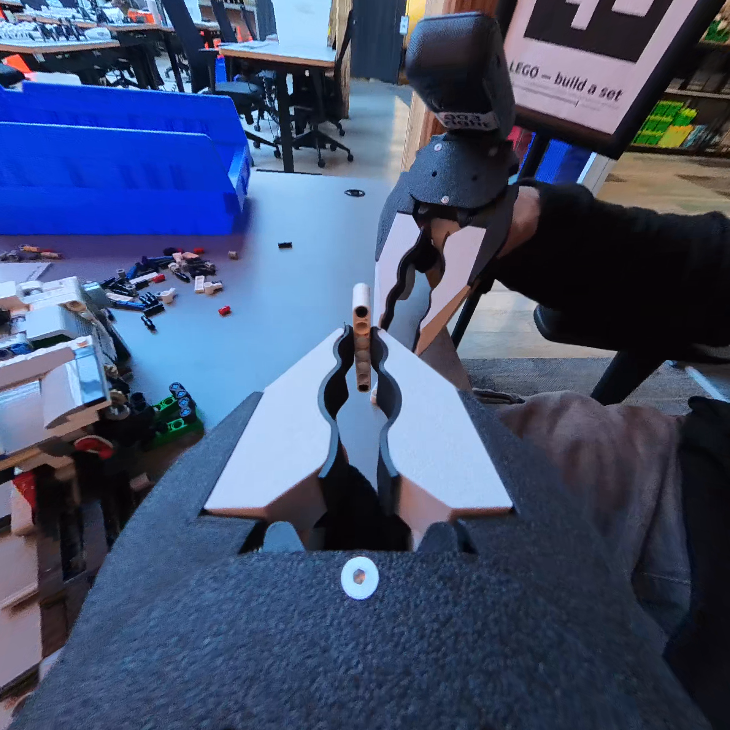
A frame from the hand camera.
Question: The spot at (172,378) is how far from the camera (centimeters)?
Answer: 22.3 cm

Question: Please tell me the depth of the partly built model near (51,355) as seen from the camera. (Unit: centimeters)
Answer: 14.9 cm

Question: Length of the straight line joining the spot at (521,33) and the grey table near (277,277) (centimeters)?
Answer: 49.2 cm

Question: In three-dimensional space, how far apart are the spot at (598,443) and the partly built model near (51,355) (centimeters)?
Answer: 45.1 cm

